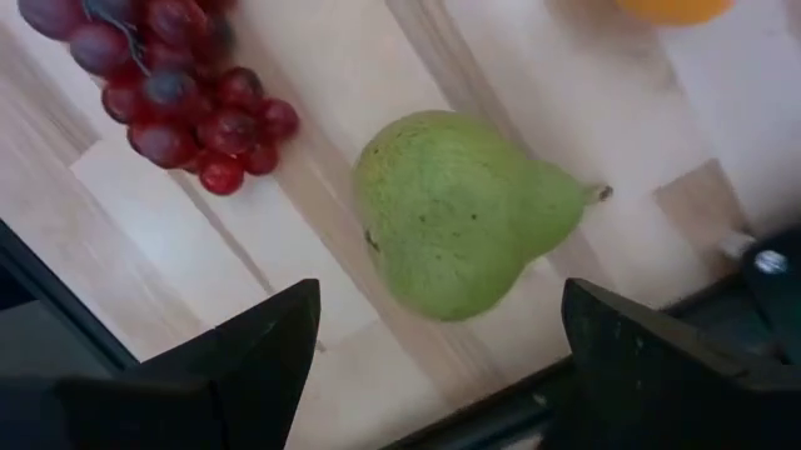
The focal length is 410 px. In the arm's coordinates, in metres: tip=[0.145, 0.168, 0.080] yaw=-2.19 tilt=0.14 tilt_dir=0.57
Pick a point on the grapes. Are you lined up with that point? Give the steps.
Grapes: at (163, 86)
Spot straight below the gripper: (449, 211)
Gap right in the picture ≈ -0.099 m
Gap up in the picture ≈ 0.054 m
Picture right, in the arm's axes = (cos(yaw), sin(yaw)) = (cos(-2.19), sin(-2.19)) = (-0.580, -0.814)
Picture up, in the arm's axes = (-sin(yaw), cos(yaw)) = (0.814, -0.580)
Move = gap right × picture right + gap up × picture up = -0.099 × (-0.580, -0.814) + 0.054 × (0.814, -0.580) = (0.101, 0.049) m
Goal = tip + move = (0.145, 0.168) + (0.101, 0.049) = (0.246, 0.217) m
Length of the move = √(0.101² + 0.049²) = 0.112 m
Lined up (within 0.02 m)? 0.112 ≥ 0.02, so no
